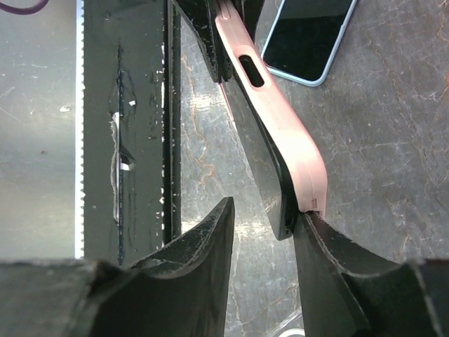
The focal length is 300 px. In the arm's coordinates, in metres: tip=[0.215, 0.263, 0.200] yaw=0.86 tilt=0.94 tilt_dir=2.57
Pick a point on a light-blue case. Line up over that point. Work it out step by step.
Light-blue case: at (312, 83)
Where the gripper would land: (298, 192)
Offset right in the image ≈ 0.019 m
Offset up in the image ≈ 0.116 m
Image right, in the arm's axes = (cos(yaw), sin(yaw)) = (cos(0.86), sin(0.86)) = (0.652, 0.758)
Image up, in the arm's axes = (-sin(yaw), cos(yaw)) = (-0.758, 0.652)
Move = offset right × image right + offset up × image up = 0.019 × (0.652, 0.758) + 0.116 × (-0.758, 0.652) = (-0.076, 0.090) m
Target = tip + move = (0.215, 0.263) + (-0.076, 0.090) = (0.139, 0.353) m
Distance to move = √((-0.076)² + 0.090²) = 0.118 m
Lined up to begin with (within 0.02 m)? 0.118 ≥ 0.02, so no
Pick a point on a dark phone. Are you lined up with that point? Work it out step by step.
Dark phone: at (269, 168)
Where the gripper would land: (298, 192)
Offset right in the image ≈ 0.008 m (measured in the arm's xy plane; from this camera angle, the point appears left of the landing spot)
Offset up in the image ≈ 0.017 m
Image right, in the arm's axes = (cos(yaw), sin(yaw)) = (cos(0.86), sin(0.86)) = (0.652, 0.758)
Image up, in the arm's axes = (-sin(yaw), cos(yaw)) = (-0.758, 0.652)
Move = offset right × image right + offset up × image up = 0.008 × (0.652, 0.758) + 0.017 × (-0.758, 0.652) = (-0.008, 0.017) m
Target = tip + move = (0.215, 0.263) + (-0.008, 0.017) = (0.207, 0.280) m
Distance to move = √((-0.008)² + 0.017²) = 0.019 m
Lined up (within 0.02 m)? 0.019 < 0.02, so yes
